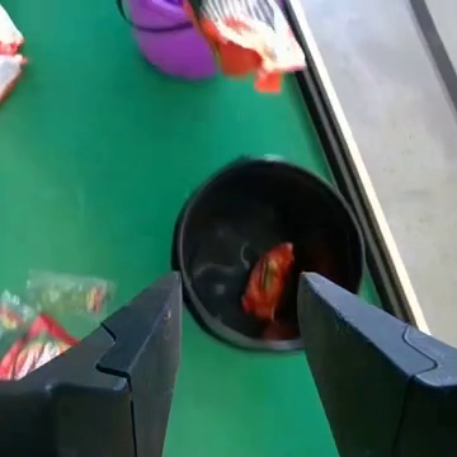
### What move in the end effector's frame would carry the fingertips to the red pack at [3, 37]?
It's 22.8 centimetres left, 8.8 centimetres up and 37.1 centimetres forward in the gripper's frame.

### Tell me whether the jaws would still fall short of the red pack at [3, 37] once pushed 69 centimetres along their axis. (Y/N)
N

